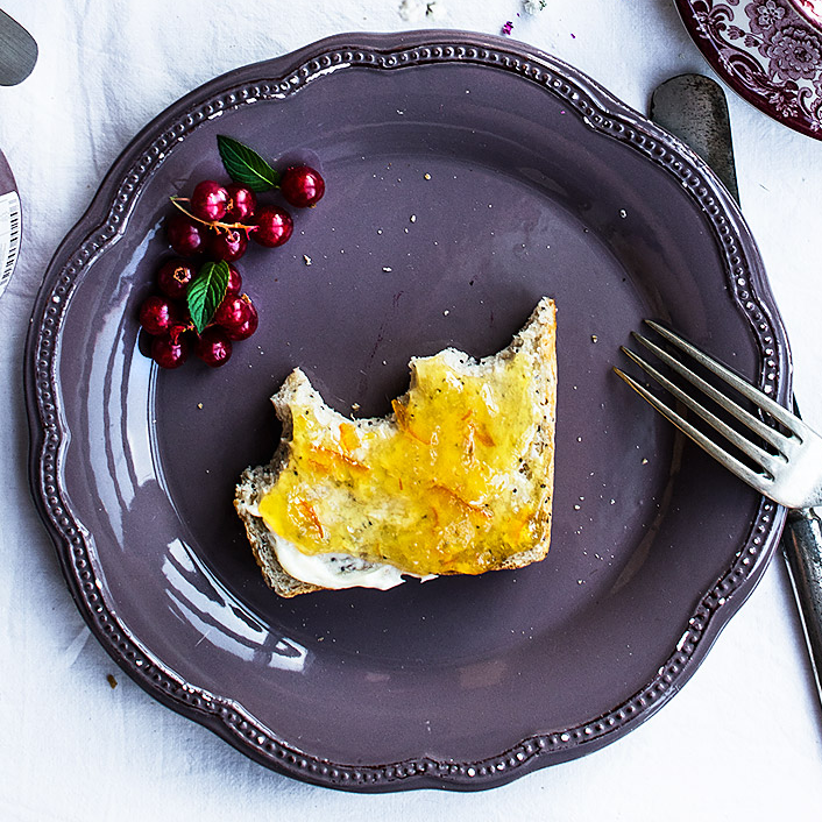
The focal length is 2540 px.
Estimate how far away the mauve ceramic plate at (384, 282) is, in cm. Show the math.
Edges: (23, 392), (792, 392)
Actual size ≈ 22.6 cm
Size in pixels = 792 - 23 = 769 px
Depth = focal length · actual size / size in pixels = 2540 · 22.6 / 769 = 74.6 cm
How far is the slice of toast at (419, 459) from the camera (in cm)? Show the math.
Edges: (235, 491), (552, 491)
Actual size ≈ 9.1 cm
Size in pixels = 552 - 235 = 317 px
Depth = focal length · actual size / size in pixels = 2540 · 9.1 / 317 = 72.9 cm
